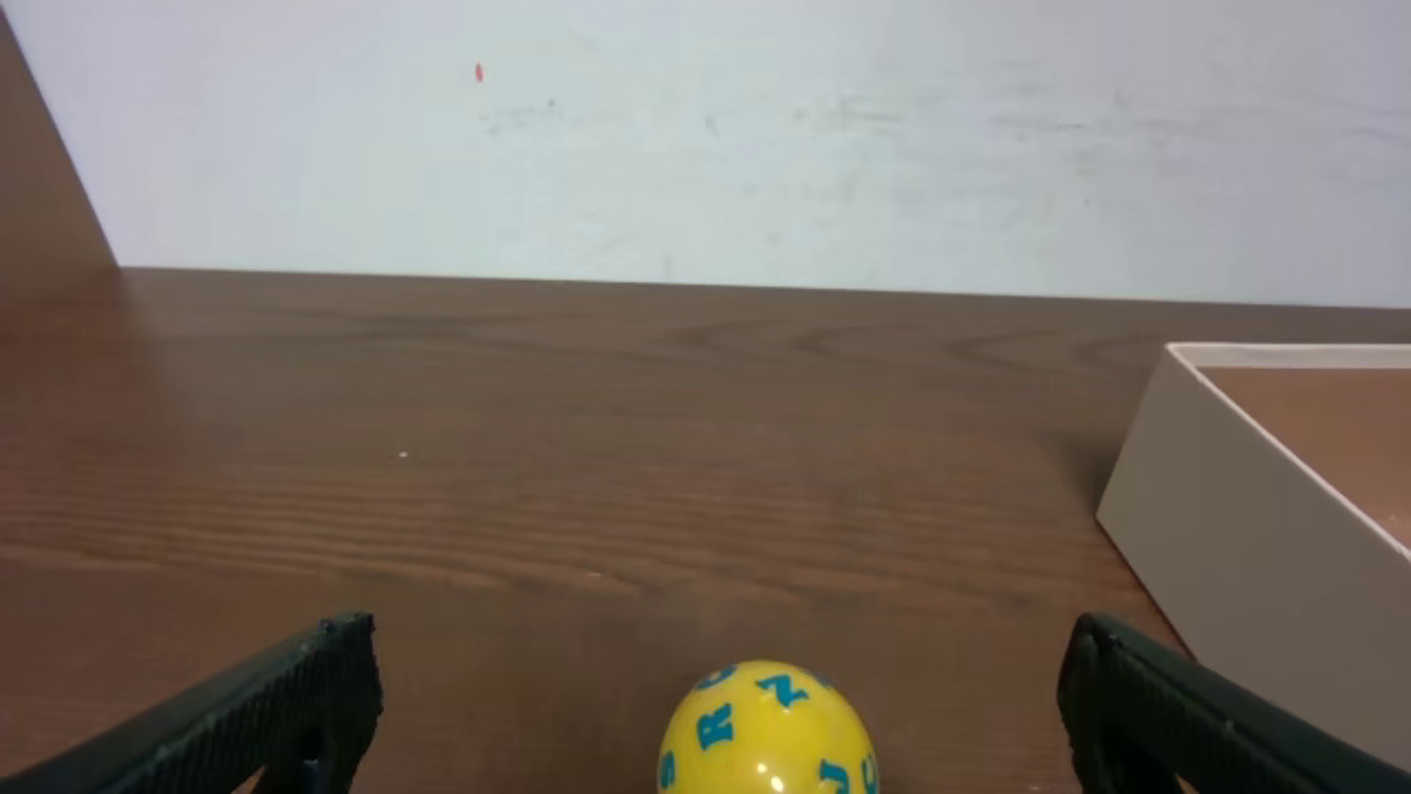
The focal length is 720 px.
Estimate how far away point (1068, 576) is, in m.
0.336
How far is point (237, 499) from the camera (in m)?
0.364
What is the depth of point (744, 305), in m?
0.579
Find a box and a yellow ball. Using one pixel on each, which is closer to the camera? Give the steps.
Box: at (1257, 499), depth ≈ 27.0 cm
Yellow ball: at (766, 735), depth ≈ 20.0 cm
Compare the depths: 20.0 < 27.0
Closer to the camera: yellow ball
